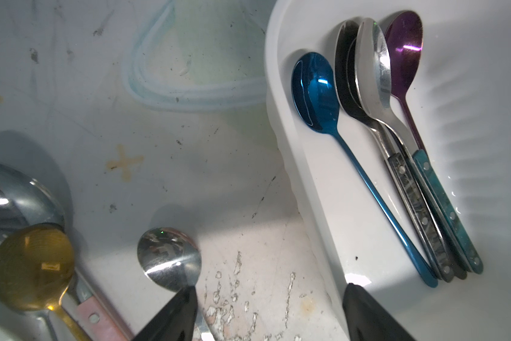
**What side-to-side motion aligns the claw with the blue spoon seen at (313, 78) in millimeters?**
Looks like 28 mm to the right.

**Please report the distance between the fingertips and the purple spoon seen at (404, 34). Answer in millimeters.**
The fingertips are 179 mm from the purple spoon seen at (404, 34).

**How far is the silver spoon seen at (168, 255) in front of your fingers, counting only the gripper's forward direction in millimeters?**
Something like 26 mm.

**Going 44 mm along the direction the fingers point: short of the blue spoon seen at (313, 78) still?**
Yes.

